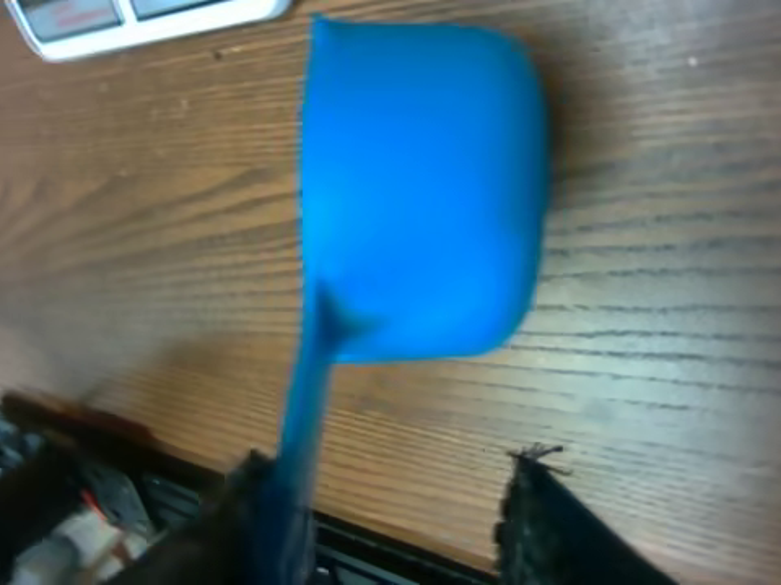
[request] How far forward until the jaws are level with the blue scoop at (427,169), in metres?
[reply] approximately 0.028 metres
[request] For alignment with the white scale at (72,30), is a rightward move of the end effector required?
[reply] no
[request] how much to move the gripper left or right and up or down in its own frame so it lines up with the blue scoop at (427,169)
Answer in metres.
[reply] 0.005 metres to the right, 0.050 metres up
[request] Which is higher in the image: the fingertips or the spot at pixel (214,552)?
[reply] the fingertips
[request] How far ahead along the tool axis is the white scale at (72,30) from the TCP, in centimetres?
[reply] approximately 17.8 centimetres
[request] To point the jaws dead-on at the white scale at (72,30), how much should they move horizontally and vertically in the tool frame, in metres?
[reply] 0.143 metres to the left, 0.080 metres up
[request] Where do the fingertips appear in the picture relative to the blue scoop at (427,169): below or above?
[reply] below
